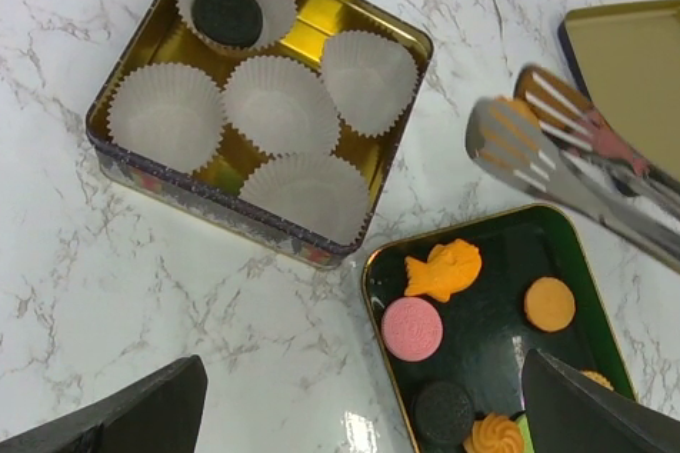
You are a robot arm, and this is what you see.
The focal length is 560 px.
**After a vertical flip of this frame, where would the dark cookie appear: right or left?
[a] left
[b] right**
a

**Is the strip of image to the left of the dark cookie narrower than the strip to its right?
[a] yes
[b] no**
a

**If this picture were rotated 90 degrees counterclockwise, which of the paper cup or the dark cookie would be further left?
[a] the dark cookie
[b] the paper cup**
a

